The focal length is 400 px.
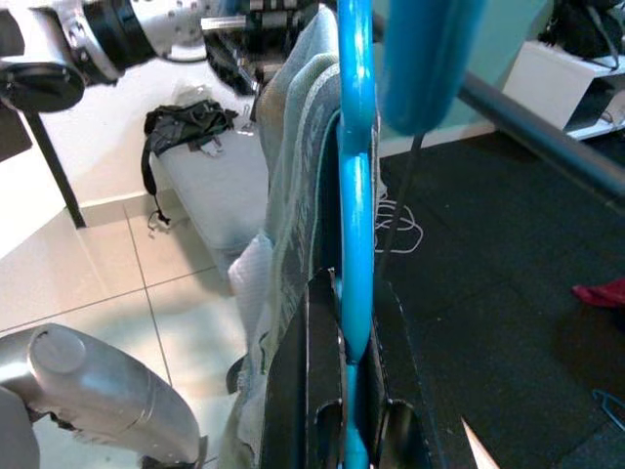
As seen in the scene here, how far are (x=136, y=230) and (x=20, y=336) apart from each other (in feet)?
3.32

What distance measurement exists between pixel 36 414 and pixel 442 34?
19.84 inches

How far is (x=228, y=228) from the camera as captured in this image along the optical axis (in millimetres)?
918

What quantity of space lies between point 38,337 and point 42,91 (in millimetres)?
253

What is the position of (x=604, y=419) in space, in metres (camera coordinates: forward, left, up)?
(0.979, -0.733, -0.481)

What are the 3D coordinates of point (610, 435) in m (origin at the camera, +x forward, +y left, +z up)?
(0.954, -0.727, -0.506)

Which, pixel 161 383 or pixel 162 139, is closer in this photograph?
pixel 161 383

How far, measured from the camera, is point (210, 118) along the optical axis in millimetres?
1116

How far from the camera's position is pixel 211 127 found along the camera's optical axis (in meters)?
1.12

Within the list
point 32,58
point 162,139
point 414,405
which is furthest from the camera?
point 162,139

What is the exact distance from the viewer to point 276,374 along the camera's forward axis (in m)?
0.07

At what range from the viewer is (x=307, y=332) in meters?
0.07

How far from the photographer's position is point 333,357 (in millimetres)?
70

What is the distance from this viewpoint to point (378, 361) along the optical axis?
0.232 ft

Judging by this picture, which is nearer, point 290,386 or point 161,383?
point 290,386

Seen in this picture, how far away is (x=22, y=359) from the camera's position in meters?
0.39

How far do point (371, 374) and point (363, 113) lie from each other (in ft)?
0.16

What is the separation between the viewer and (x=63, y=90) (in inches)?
12.59

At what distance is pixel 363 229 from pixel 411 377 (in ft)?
0.09

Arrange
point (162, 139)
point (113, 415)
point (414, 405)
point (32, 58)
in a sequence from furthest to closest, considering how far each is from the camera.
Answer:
1. point (162, 139)
2. point (113, 415)
3. point (32, 58)
4. point (414, 405)

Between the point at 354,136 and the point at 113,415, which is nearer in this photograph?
the point at 354,136

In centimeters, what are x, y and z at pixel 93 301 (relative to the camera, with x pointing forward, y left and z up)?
(115.1, 63.8, -21.8)

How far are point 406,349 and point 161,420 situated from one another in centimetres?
53.3
